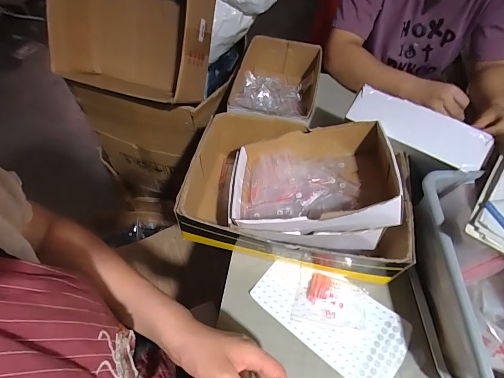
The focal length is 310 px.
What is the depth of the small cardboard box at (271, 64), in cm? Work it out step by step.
Endpoints: (236, 73), (317, 87)
Real size ≈ 18.3 cm
Size in the image = √((317 − 236)² + (87 − 73)²) = 82 px
Distance = focal length × real size / size in the image = 310 × 18.3 / 82 = 69.2 cm
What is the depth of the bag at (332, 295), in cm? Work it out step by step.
Endpoints: (296, 292), (364, 306)
Real size ≈ 11.1 cm
Size in the image = √((364 − 296)² + (306 − 292)²) = 69 px
Distance = focal length × real size / size in the image = 310 × 11.1 / 69 = 49.9 cm
